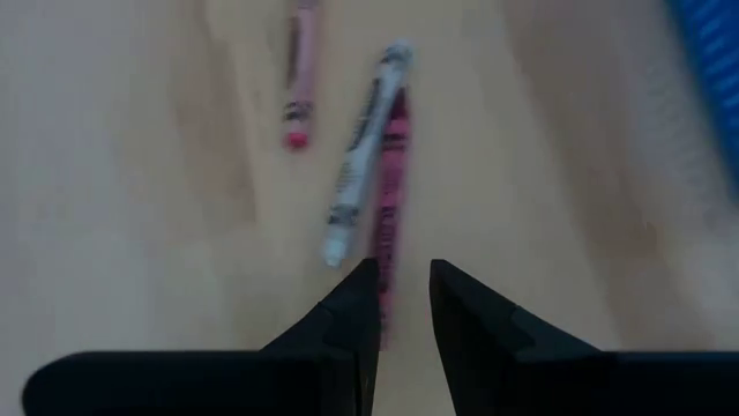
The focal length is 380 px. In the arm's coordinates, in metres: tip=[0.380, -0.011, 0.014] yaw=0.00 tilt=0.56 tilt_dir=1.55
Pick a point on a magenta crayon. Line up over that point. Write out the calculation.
Magenta crayon: pixel (390, 202)
Where the gripper would land: (402, 276)
Error right in the picture ≈ -0.004 m
Error up in the picture ≈ 0.025 m
Picture right, in the arm's axes = (cos(yaw), sin(yaw)) = (cos(0.00), sin(0.00)) = (1.000, 0.000)
Picture up, in the arm's axes = (-sin(yaw), cos(yaw)) = (0.000, 1.000)
Move = error right · picture right + error up · picture up = -0.004 · (1.000, 0.000) + 0.025 · (0.000, 1.000) = (-0.004, 0.025) m
Target = tip + move = (0.380, -0.011) + (-0.004, 0.025) = (0.376, 0.014) m
Length of the move = √((-0.004)² + 0.025²) = 0.025 m
Lined up before moving (within 0.02 m)? 0.025 ≥ 0.02, so no
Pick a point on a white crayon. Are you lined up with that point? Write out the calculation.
White crayon: pixel (364, 156)
Where the gripper would land: (402, 276)
Error right in the picture ≈ -0.013 m
Error up in the picture ≈ 0.041 m
Picture right, in the arm's axes = (cos(yaw), sin(yaw)) = (cos(0.00), sin(0.00)) = (1.000, 0.000)
Picture up, in the arm's axes = (-sin(yaw), cos(yaw)) = (0.000, 1.000)
Move = error right · picture right + error up · picture up = -0.013 · (1.000, 0.000) + 0.041 · (0.000, 1.000) = (-0.013, 0.041) m
Target = tip + move = (0.380, -0.011) + (-0.013, 0.041) = (0.367, 0.030) m
Length of the move = √((-0.013)² + 0.041²) = 0.043 m
Lined up (within 0.02 m)? 0.043 ≥ 0.02, so no
